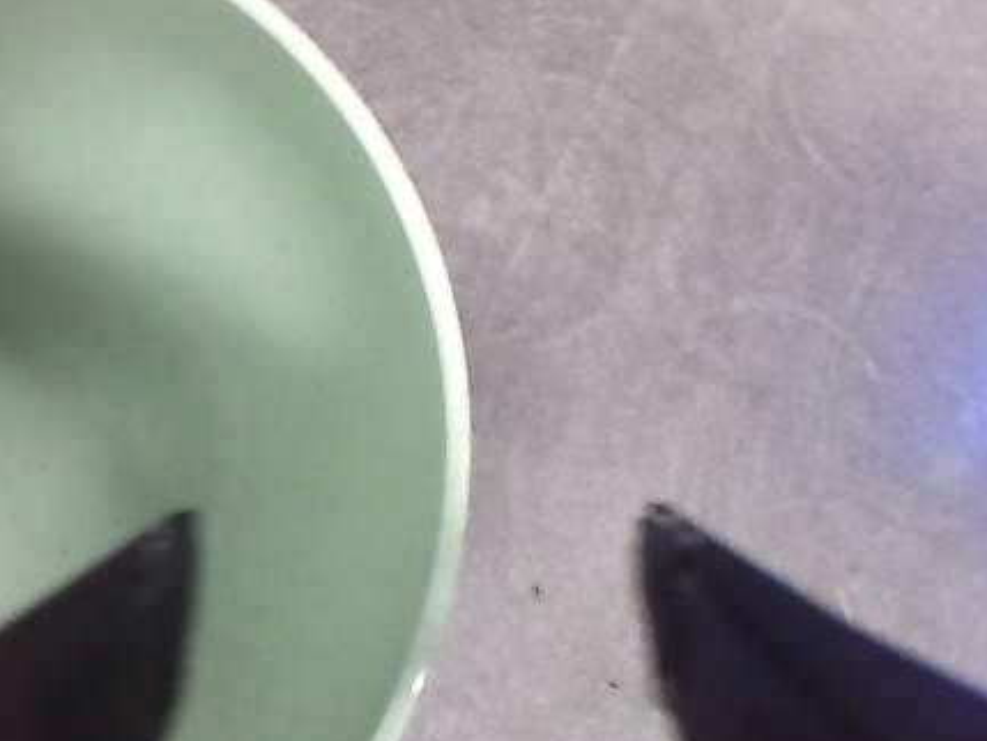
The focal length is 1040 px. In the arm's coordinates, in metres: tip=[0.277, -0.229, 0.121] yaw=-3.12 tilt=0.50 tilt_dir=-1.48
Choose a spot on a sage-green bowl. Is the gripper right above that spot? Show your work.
Sage-green bowl: pixel (58, 258)
Where the gripper would land: (426, 532)
Gap right in the picture ~ -0.083 m
Gap up in the picture ~ 0.056 m
Picture right, in the arm's axes = (cos(yaw), sin(yaw)) = (cos(-3.12), sin(-3.12)) = (-1.000, -0.022)
Picture up, in the arm's axes = (-sin(yaw), cos(yaw)) = (0.022, -1.000)
Move = gap right * picture right + gap up * picture up = -0.083 * (-1.000, -0.022) + 0.056 * (0.022, -1.000) = (0.084, -0.054) m
New position = tip + move = (0.277, -0.229) + (0.084, -0.054) = (0.361, -0.283) m
Length of the move = sqrt(0.084**2 + (-0.054)**2) = 0.100 m
Lined up (within 0.02 m)? 0.100 >= 0.02, so no
